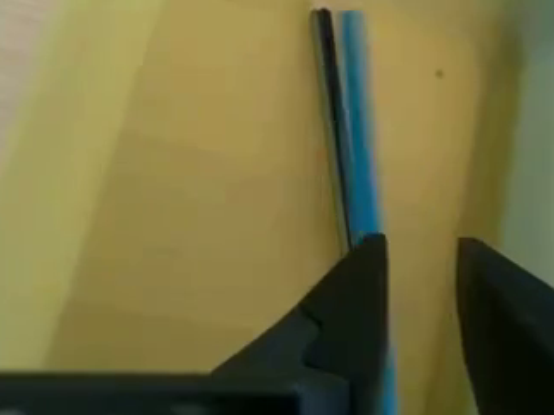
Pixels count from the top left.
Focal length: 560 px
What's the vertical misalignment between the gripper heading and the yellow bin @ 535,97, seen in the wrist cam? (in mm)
18 up
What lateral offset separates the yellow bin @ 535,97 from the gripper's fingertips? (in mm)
44 to the right
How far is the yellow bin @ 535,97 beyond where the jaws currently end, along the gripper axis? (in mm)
76
